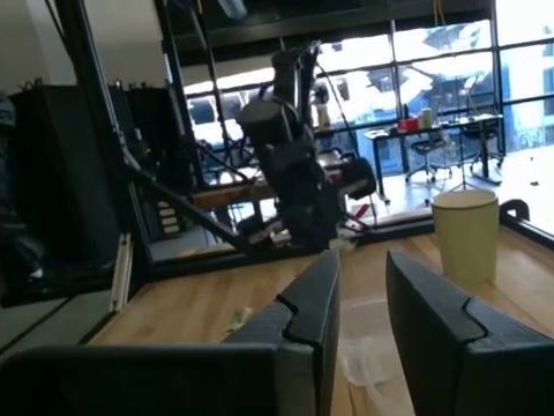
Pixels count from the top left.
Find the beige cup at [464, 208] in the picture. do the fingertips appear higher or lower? lower
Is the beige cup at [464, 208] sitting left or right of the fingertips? right
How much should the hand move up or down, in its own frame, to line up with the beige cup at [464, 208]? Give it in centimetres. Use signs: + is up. -12.6
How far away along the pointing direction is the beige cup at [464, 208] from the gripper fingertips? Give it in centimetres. 37.9
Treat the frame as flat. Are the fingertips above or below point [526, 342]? above
